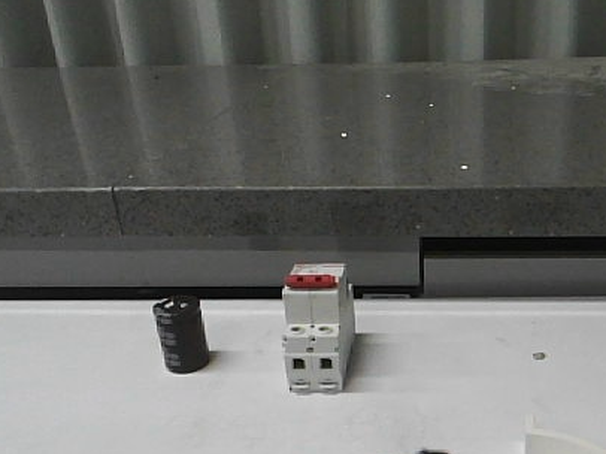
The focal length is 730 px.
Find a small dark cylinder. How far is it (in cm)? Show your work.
Location: (178, 315)
Endpoints: (174, 296), (188, 372)
Size in the image = √((188 − 174)² + (372 − 296)²) = 77 px
True size ≈ 5.2 cm
Distance = focal length × true size ÷ size in the image = 730 × 5.2 ÷ 77 = 49.3 cm
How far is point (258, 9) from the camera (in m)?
1.037
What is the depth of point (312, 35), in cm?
103.5
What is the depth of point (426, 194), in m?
0.536
